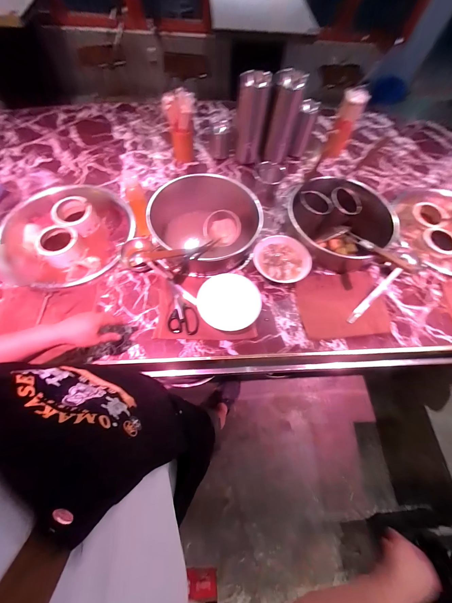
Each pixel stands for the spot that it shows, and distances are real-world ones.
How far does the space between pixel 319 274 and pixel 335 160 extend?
62.8 centimetres

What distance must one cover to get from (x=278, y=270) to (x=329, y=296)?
0.19m

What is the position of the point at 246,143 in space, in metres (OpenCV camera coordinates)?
(0.080, -0.623, 0.957)

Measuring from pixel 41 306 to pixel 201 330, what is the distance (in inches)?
18.70

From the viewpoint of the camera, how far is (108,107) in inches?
45.48

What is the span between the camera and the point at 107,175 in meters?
0.96

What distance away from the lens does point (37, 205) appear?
0.90 meters

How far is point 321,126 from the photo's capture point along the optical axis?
1.15 m

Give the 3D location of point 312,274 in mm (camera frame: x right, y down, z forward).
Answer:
(288, -91, 806)

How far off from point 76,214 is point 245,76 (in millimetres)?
764

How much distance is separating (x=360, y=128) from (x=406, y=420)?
1.60 meters

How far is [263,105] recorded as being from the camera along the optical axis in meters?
0.88

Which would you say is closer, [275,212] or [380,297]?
[380,297]

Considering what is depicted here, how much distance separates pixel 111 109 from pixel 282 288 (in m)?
1.19

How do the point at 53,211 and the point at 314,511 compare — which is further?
the point at 314,511

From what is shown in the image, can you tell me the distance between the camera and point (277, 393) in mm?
1377

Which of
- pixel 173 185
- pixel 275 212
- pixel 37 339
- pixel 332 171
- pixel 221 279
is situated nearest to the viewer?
pixel 37 339

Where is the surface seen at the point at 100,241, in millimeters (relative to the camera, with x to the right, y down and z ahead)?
(-482, -232, 933)

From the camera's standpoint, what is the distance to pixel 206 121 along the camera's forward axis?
44.90 inches

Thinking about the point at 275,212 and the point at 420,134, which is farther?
the point at 420,134

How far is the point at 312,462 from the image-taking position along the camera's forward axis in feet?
4.17

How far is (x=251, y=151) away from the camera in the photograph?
3.229ft

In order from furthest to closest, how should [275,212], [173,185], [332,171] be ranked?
[332,171]
[275,212]
[173,185]
